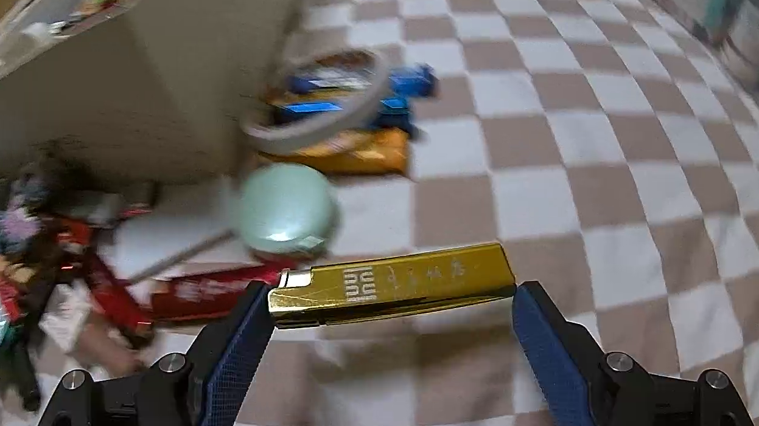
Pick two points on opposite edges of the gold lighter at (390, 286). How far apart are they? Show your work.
Real size ≈ 1.9 cm
Endpoints: (387, 257), (395, 316)
Size in pixels = √((395 − 387)² + (316 − 257)²) = 60 px
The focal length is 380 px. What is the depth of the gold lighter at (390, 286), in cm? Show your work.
Depth = focal length × real size ÷ size in pixels = 380 × 1.9 ÷ 60 = 12.0 cm
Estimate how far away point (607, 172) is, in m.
0.174
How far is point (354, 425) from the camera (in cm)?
12.1
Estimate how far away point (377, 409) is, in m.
0.124
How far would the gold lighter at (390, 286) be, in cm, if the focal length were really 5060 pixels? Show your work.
Depth = focal length × real size ÷ size in pixels = 5060 × 1.9 ÷ 60 = 160.2 cm
